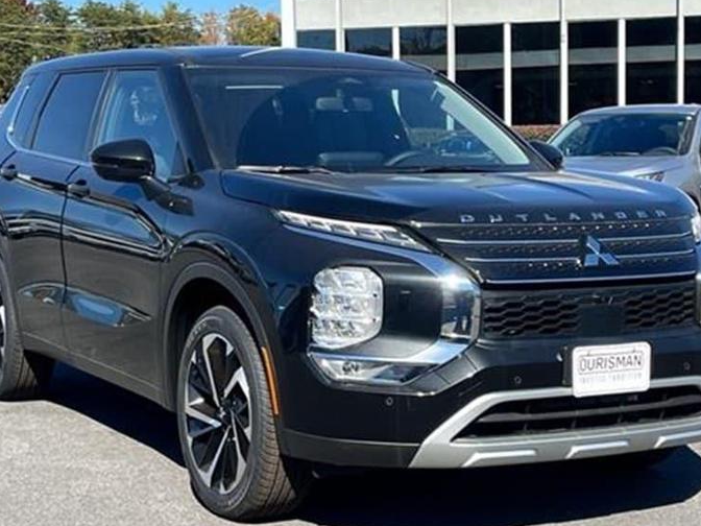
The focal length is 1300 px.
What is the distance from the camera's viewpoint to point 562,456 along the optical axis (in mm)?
4584

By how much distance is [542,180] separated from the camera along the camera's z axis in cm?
544

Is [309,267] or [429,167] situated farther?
[429,167]

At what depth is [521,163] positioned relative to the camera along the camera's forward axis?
6108 mm

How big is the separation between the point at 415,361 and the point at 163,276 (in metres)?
1.43

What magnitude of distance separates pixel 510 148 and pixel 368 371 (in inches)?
85.5

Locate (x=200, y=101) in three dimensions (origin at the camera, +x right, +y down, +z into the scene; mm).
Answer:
(-656, -706, 5734)

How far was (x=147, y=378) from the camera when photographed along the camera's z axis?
567 centimetres

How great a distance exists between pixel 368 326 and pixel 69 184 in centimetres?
242

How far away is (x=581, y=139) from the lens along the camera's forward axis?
43.6 ft

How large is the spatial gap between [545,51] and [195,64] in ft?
79.5

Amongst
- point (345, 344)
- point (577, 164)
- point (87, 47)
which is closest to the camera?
point (345, 344)

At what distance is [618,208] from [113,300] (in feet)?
7.70

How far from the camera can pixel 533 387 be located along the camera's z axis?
446cm

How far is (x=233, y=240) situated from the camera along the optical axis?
4.93 meters

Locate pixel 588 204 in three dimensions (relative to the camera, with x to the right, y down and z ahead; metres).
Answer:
(0.90, -0.22, 4.89)

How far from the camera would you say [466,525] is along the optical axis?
5.05 m

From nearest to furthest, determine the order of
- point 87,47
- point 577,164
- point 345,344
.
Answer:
1. point 345,344
2. point 577,164
3. point 87,47

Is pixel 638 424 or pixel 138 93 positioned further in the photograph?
pixel 138 93

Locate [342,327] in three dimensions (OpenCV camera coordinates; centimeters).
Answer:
(-3, 22, 452)

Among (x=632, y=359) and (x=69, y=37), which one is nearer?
(x=632, y=359)

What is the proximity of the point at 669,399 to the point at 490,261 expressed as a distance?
2.99 feet

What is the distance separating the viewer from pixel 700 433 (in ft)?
16.0
